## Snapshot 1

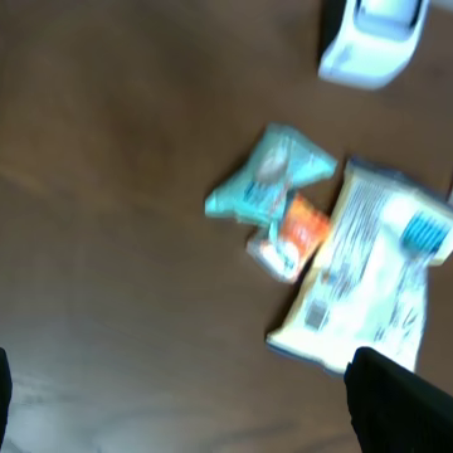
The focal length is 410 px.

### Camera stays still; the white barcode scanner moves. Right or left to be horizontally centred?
Left.

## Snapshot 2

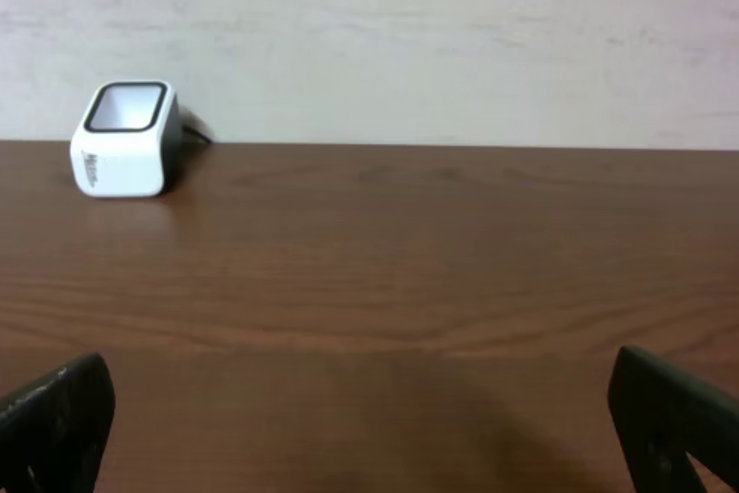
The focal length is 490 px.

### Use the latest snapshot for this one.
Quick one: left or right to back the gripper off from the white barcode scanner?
Right.

